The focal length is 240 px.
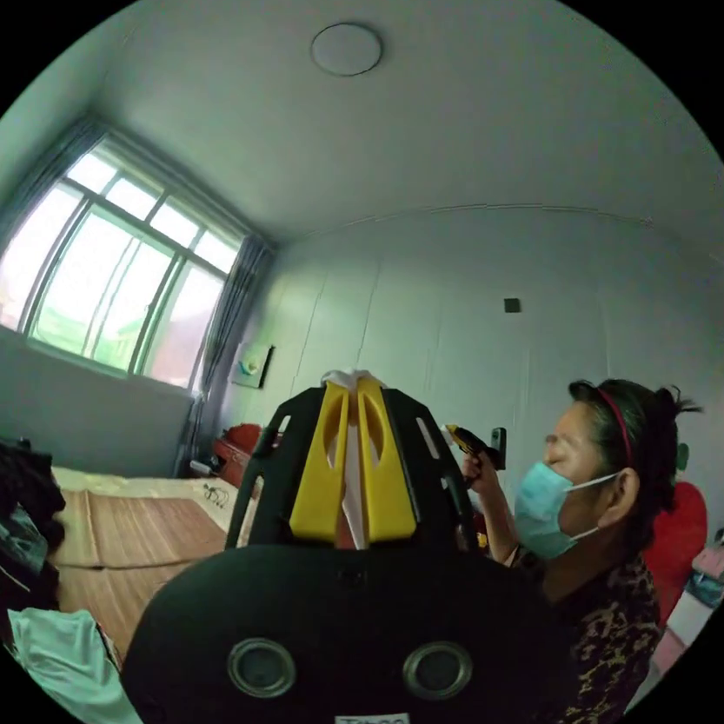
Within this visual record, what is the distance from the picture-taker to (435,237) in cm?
220.2

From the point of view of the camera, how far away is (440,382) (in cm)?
177.0

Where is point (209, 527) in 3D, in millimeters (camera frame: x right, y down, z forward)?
(-1261, 1338, 1477)

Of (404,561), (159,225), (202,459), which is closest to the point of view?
(404,561)

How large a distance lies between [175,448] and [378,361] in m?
2.701

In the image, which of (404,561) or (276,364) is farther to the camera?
(276,364)

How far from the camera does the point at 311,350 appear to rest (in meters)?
2.408

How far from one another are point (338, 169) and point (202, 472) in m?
3.695

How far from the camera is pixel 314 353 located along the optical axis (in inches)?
93.90

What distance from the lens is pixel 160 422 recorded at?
7.297ft

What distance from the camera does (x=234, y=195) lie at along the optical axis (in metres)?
2.334

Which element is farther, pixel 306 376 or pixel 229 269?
pixel 229 269

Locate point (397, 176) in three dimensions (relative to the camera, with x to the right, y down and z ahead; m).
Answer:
(0.362, -1.836, 2.023)

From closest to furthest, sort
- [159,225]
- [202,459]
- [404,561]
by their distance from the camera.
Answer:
[404,561] → [159,225] → [202,459]

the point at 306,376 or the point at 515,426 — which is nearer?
the point at 515,426

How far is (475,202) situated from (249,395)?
3.269 meters

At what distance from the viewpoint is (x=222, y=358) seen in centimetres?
286.8

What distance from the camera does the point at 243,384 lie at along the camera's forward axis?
2.743 metres

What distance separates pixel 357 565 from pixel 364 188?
113.64 inches

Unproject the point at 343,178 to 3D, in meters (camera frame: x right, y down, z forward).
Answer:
(-0.168, -1.895, 2.136)

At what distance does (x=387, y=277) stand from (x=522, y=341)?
1336 millimetres

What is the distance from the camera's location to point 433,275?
2083 millimetres

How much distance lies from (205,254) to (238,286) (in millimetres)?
637
